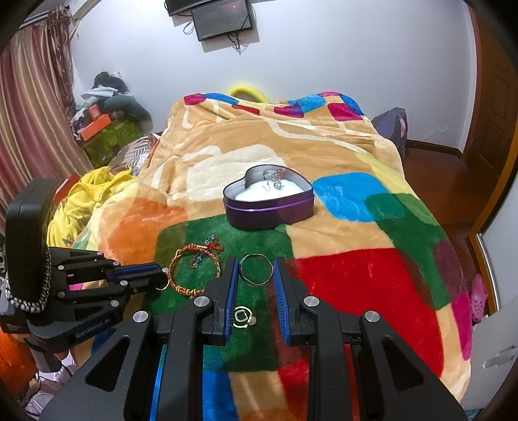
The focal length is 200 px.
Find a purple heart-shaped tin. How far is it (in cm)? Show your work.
Position in the image: (268, 210)
Edges: (224, 206), (312, 186)
Size in pixels = sqrt((312 - 224)^2 + (206 - 186)^2) = 90 px
True size ≈ 10.0 cm
Distance from the camera = focal length * true size / size in pixels = 200 * 10.0 / 90 = 22.2 cm
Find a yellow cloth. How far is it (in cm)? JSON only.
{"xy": [84, 201], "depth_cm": 51.9}
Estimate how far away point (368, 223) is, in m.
0.192
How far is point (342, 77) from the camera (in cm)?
106.0
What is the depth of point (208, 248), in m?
0.209
